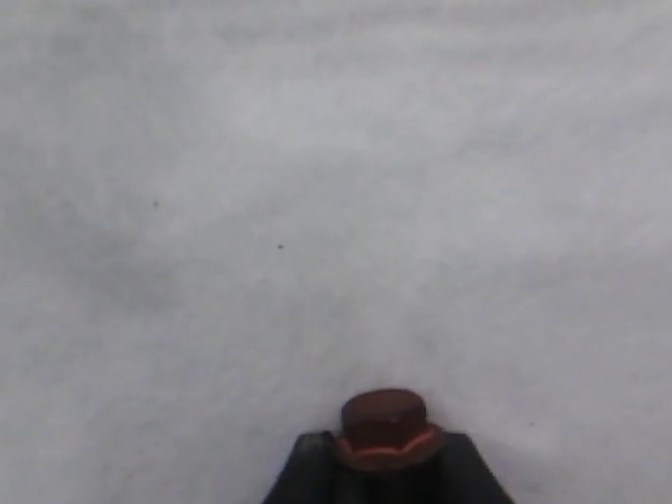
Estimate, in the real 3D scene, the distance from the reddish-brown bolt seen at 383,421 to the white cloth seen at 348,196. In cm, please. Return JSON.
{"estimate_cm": 3.8}
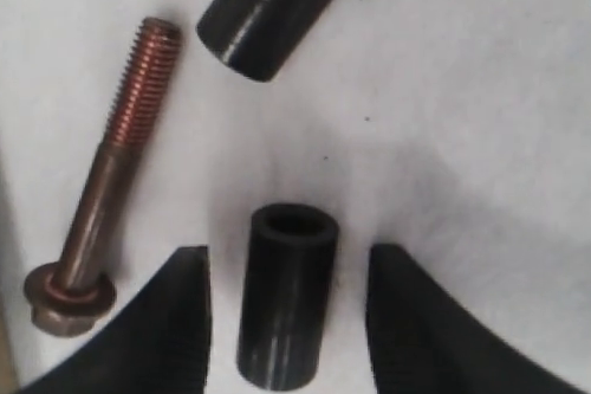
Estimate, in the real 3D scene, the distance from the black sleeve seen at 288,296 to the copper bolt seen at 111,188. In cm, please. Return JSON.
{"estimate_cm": 4.3}
